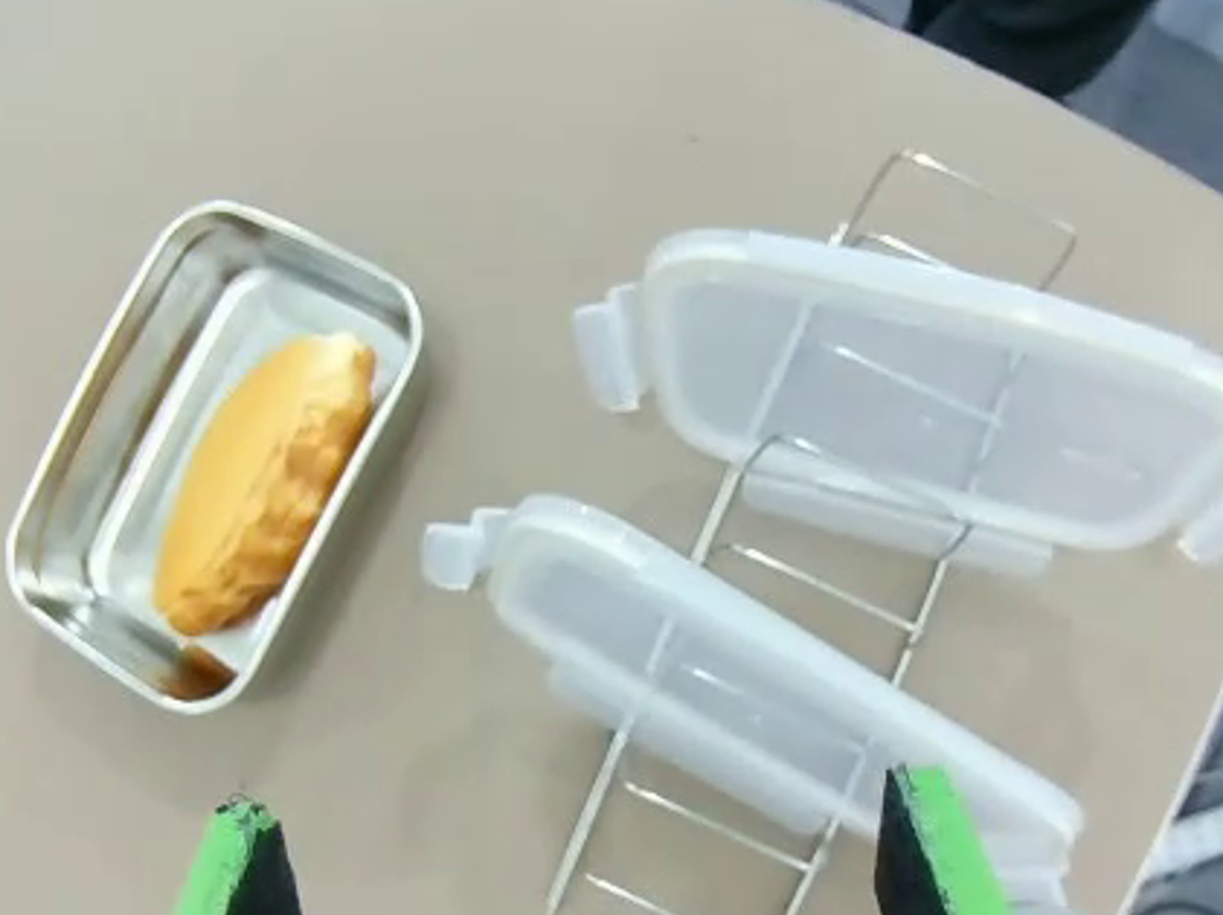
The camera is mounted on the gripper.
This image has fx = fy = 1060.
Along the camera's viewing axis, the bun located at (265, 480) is 40.0 centimetres out.
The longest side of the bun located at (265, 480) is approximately 14.2 centimetres.
